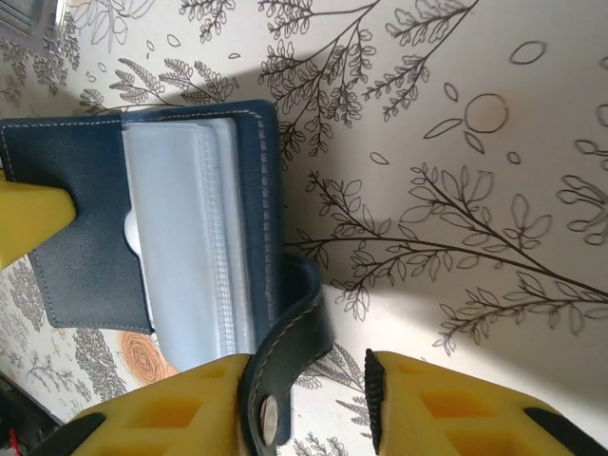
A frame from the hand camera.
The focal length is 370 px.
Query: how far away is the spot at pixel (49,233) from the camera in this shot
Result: Approx. 0.164 m.
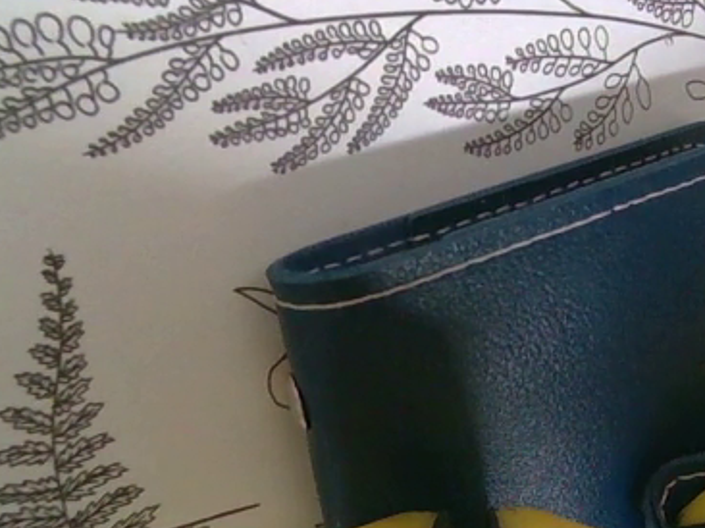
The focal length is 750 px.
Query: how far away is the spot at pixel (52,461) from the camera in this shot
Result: Approx. 0.082 m.
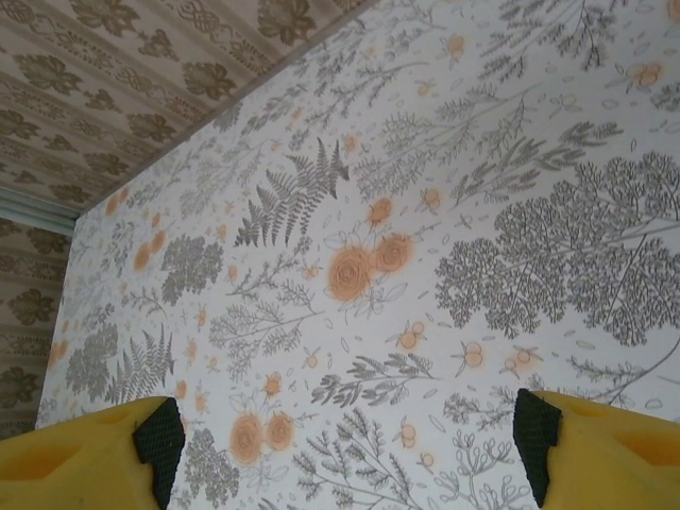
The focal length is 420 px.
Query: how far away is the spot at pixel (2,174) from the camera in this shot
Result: Approx. 0.706 m.
